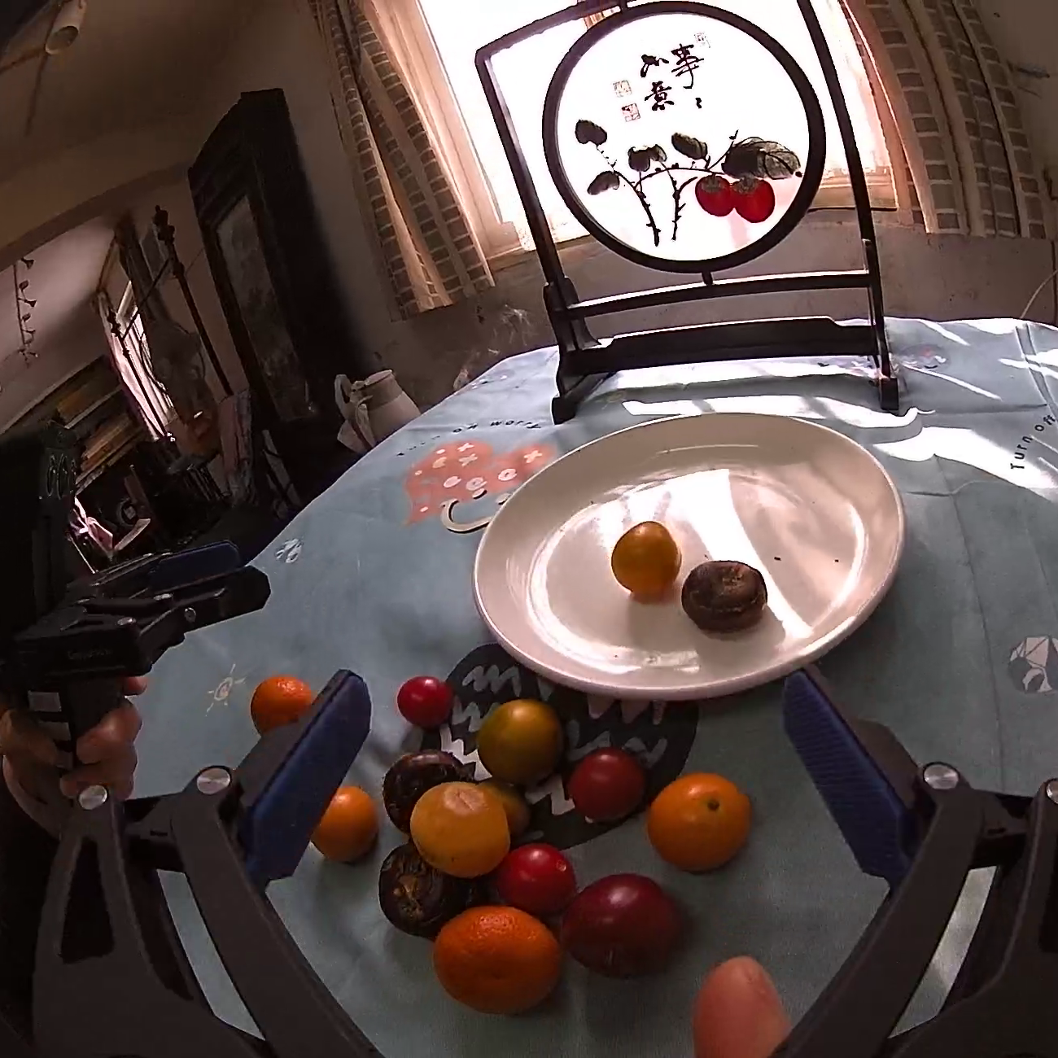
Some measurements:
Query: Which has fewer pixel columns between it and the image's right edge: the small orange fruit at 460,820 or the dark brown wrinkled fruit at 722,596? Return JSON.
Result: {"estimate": "the dark brown wrinkled fruit"}
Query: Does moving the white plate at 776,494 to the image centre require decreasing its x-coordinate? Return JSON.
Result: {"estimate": "yes"}
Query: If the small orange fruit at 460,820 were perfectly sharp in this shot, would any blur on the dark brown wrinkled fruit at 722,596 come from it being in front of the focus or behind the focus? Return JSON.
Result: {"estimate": "behind the focus"}
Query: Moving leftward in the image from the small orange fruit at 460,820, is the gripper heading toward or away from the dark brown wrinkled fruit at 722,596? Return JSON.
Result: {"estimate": "away from"}
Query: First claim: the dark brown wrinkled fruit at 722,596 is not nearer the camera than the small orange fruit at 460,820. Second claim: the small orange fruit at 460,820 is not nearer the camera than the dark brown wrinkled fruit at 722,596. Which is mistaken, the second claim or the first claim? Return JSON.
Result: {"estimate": "the second claim"}
